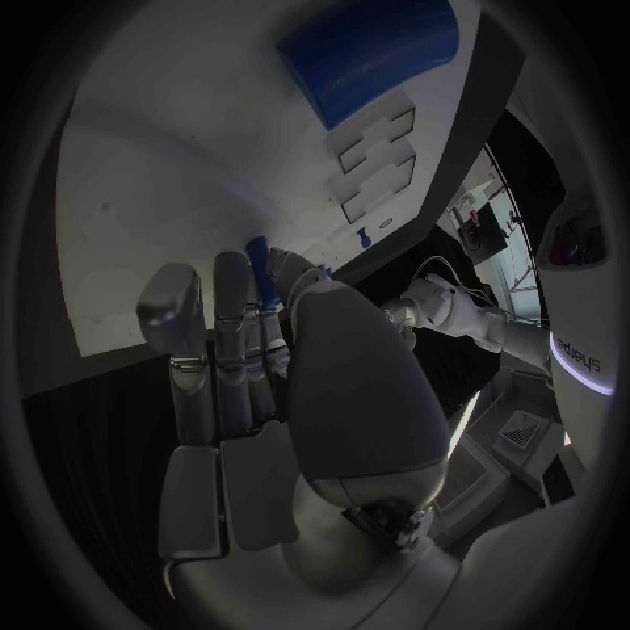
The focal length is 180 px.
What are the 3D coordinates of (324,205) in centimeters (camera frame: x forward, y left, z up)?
(14.0, -1.3, 7.4)

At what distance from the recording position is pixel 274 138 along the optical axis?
0.220ft

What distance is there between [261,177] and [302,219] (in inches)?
2.43

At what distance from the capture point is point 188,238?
0.280 feet

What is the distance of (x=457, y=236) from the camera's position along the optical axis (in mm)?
1201

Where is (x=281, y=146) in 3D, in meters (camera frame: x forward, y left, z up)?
(0.073, 0.014, 0.067)

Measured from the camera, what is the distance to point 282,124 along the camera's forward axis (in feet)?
0.20

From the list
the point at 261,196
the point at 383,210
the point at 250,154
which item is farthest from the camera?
the point at 383,210

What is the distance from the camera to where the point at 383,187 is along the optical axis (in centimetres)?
12.1

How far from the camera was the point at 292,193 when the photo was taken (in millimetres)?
107

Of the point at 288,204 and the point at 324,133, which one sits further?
the point at 288,204

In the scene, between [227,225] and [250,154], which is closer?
[250,154]

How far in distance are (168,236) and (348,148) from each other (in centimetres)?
10.6

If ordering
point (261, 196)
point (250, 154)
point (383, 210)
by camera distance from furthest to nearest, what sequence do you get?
point (383, 210)
point (261, 196)
point (250, 154)

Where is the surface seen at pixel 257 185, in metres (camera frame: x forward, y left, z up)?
(0.087, 0.029, 0.058)

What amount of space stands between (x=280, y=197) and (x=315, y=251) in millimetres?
114

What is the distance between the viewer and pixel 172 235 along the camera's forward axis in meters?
0.08

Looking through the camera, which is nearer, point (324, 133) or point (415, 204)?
point (324, 133)

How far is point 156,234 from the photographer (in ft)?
0.22

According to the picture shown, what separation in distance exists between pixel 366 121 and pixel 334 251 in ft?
0.59

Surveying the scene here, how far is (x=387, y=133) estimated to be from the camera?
0.253 feet

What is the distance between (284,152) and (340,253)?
20.8cm

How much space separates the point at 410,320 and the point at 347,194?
338 mm
